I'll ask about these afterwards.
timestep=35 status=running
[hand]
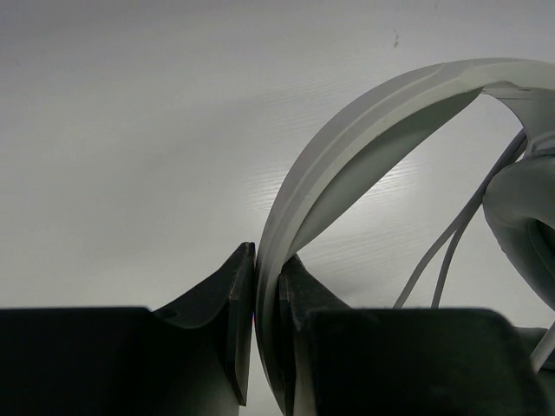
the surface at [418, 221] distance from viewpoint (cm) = 37.3
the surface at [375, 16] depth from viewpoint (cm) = 42.5
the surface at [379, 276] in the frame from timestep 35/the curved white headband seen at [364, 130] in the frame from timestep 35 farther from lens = surface at [379, 276] in the frame from timestep 35
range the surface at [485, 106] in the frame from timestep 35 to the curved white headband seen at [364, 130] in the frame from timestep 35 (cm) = 40.0
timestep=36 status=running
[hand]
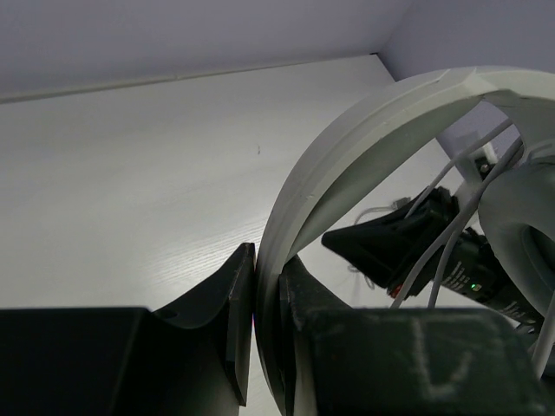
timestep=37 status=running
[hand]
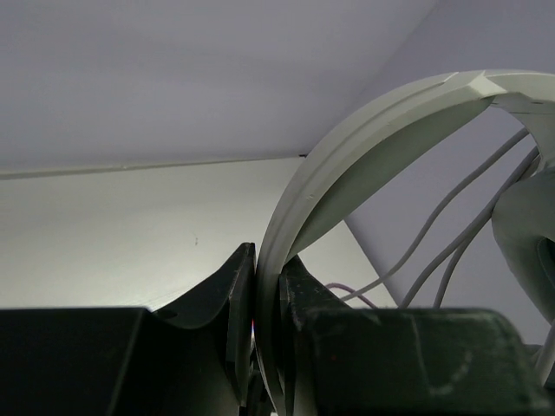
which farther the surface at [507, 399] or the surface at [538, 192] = surface at [538, 192]
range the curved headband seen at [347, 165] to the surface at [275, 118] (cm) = 73.6
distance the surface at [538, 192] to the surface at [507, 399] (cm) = 14.2
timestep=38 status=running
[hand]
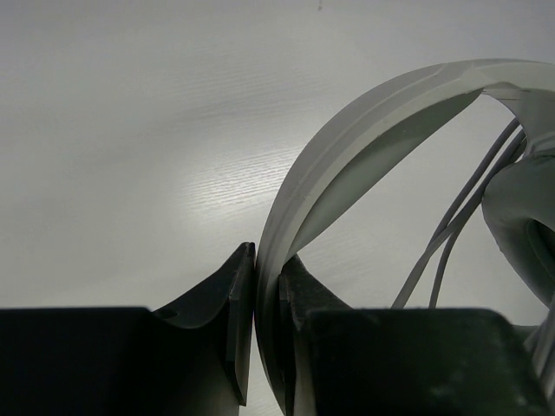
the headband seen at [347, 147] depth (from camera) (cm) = 9.6
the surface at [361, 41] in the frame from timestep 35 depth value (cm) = 41.6
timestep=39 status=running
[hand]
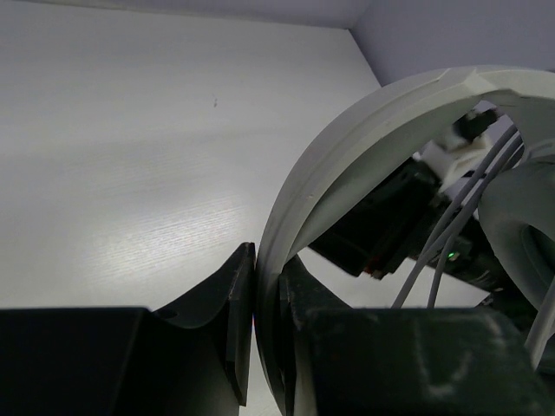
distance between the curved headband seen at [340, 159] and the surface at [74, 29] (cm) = 55.9
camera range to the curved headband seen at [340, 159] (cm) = 9.9
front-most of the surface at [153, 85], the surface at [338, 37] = surface at [153, 85]
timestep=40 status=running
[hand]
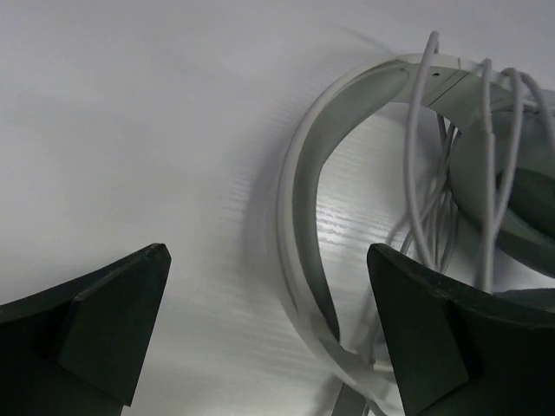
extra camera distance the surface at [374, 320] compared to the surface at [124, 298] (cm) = 9.0
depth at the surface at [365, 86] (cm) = 18.3
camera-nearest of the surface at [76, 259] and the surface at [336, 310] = surface at [76, 259]
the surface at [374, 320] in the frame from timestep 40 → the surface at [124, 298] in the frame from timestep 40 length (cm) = 14.4
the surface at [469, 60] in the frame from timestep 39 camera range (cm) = 66.2
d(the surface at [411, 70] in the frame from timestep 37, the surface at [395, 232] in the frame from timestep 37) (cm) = 39.0
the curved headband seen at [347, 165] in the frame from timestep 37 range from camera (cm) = 10.0
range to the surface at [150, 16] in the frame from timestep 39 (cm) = 56.3
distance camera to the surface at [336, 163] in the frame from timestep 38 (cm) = 9.7
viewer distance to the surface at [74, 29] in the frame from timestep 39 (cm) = 48.6
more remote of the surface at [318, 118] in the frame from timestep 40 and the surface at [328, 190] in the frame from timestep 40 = surface at [328, 190] in the frame from timestep 40
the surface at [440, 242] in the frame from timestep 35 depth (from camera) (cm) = 37.0
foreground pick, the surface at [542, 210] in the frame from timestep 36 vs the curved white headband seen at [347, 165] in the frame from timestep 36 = curved white headband seen at [347, 165] in the frame from timestep 36
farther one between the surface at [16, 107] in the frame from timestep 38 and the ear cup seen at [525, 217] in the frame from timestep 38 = surface at [16, 107] in the frame from timestep 38
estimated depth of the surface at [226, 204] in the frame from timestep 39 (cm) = 49.0
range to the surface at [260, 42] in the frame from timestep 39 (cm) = 66.7
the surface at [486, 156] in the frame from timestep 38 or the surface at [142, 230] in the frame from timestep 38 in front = surface at [142, 230] in the frame from timestep 38
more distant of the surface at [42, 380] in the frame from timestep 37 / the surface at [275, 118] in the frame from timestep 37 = surface at [275, 118] in the frame from timestep 37
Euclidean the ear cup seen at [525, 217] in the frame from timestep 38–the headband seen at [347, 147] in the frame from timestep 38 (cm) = 10.0
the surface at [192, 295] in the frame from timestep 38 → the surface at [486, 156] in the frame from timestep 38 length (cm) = 47.6
